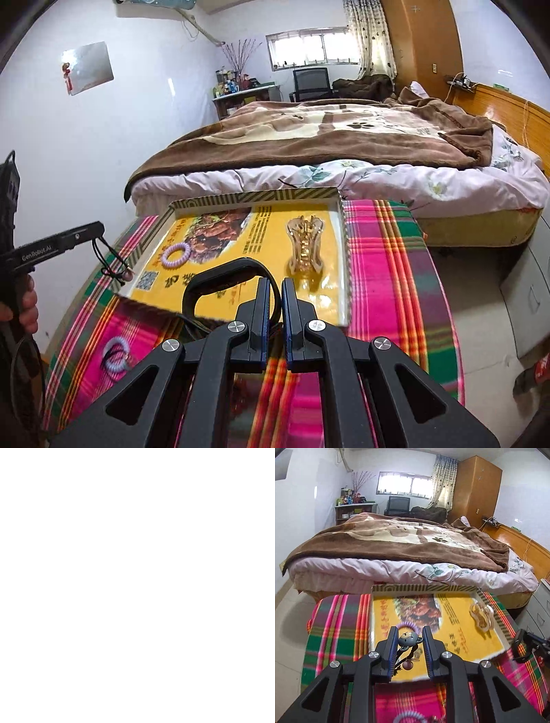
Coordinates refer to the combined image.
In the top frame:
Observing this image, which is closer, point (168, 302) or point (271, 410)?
point (271, 410)

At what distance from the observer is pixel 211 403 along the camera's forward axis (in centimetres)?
4.0

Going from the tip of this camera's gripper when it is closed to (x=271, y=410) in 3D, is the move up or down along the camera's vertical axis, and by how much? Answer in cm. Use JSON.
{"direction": "down", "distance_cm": 12.3}

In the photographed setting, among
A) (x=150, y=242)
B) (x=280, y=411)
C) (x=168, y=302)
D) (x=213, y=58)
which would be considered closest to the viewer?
(x=280, y=411)

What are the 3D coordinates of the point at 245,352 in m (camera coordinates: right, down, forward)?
(-0.010, 0.044, 0.067)

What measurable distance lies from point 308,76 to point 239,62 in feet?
3.11

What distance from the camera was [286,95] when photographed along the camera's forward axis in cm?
231.8

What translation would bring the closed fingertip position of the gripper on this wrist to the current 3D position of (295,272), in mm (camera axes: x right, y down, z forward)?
(25, 13, 122)

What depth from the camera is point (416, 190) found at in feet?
1.53

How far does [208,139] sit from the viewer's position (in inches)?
33.78

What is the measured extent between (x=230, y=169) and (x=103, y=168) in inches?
44.59

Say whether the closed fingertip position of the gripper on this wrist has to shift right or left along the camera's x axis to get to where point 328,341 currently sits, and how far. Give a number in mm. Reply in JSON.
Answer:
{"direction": "right", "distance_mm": 18}

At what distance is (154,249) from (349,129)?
0.92 metres

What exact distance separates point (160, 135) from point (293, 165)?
1.55 metres

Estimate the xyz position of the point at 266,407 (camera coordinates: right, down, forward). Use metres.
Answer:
(-0.007, 0.158, 0.142)

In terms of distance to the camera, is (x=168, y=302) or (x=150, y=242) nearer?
(x=168, y=302)

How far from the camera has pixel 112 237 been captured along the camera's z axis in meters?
1.20

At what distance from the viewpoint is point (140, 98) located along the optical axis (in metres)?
1.23

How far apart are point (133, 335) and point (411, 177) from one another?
2.258ft

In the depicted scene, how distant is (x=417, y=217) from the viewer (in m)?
0.50

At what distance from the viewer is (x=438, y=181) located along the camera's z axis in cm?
46.2

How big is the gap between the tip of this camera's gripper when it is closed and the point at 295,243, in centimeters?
11.1

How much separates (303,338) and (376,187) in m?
0.52

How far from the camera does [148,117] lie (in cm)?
137.4

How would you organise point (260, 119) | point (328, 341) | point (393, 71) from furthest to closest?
point (393, 71)
point (260, 119)
point (328, 341)

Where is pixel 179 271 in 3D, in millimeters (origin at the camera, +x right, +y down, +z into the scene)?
(-141, 59, 291)

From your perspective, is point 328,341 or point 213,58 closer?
point 328,341
